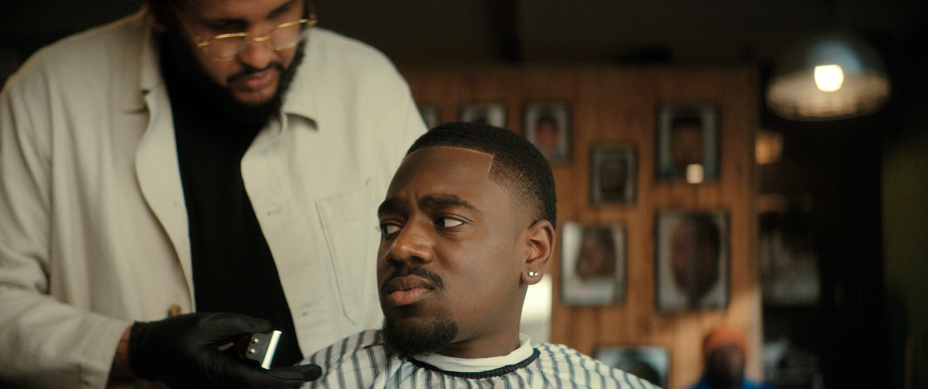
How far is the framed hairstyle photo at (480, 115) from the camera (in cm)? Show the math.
Edge pixels: (460, 108), (506, 116)
Real size ≈ 29.3 cm
Apparent size = √((506 − 460)² + (116 − 108)²) = 47 px
Focal length ≈ 690 px
Depth = focal length × real size / apparent size = 690 × 29.3 / 47 = 430.1 cm
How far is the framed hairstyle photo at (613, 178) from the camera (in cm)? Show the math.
Edge pixels: (613, 143), (613, 204)
Real size ≈ 37.4 cm
Apparent size = 204 − 143 = 61 px
Depth = focal length × real size / apparent size = 690 × 37.4 / 61 = 423.0 cm
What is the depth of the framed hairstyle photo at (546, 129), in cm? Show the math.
Edge pixels: (552, 102), (552, 163)
Real size ≈ 38.1 cm
Apparent size = 163 − 102 = 61 px
Depth = focal length × real size / apparent size = 690 × 38.1 / 61 = 431.0 cm
